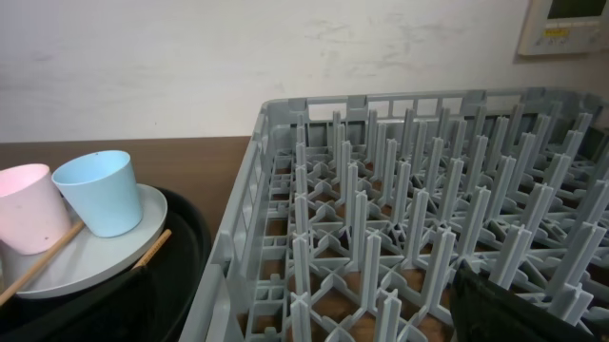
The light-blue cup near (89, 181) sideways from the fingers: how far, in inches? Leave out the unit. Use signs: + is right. -8.7
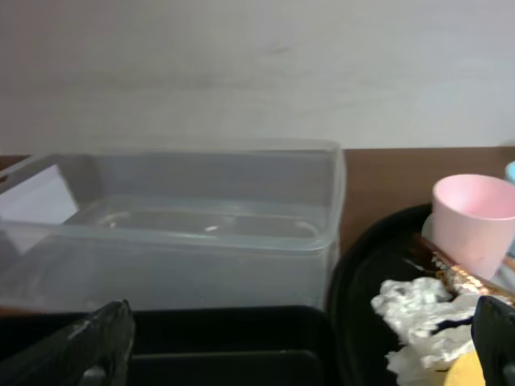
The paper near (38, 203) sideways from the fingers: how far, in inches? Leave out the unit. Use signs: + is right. -10.9
